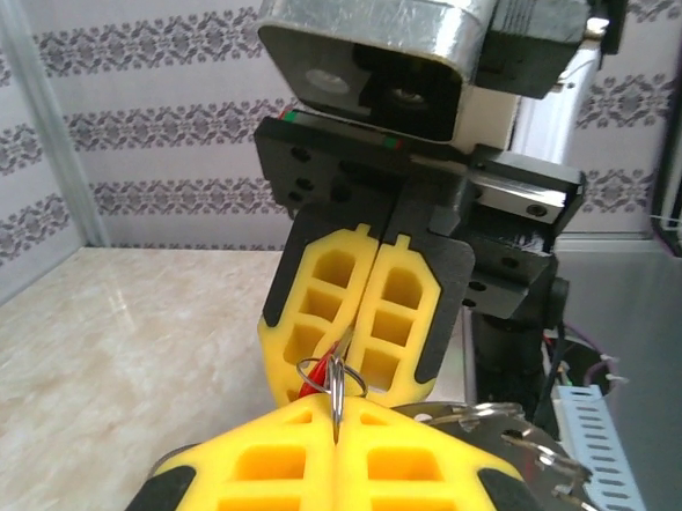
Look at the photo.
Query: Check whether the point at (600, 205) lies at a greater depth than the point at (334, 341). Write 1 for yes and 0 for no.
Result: 1
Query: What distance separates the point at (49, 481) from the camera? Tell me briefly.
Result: Roughly 0.416 meters.
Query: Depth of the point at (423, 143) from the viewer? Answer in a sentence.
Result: It's roughly 0.144 meters from the lens.
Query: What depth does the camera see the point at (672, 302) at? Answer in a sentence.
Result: It's about 0.555 meters away.
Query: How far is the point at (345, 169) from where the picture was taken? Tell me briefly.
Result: Looks like 0.140 meters.
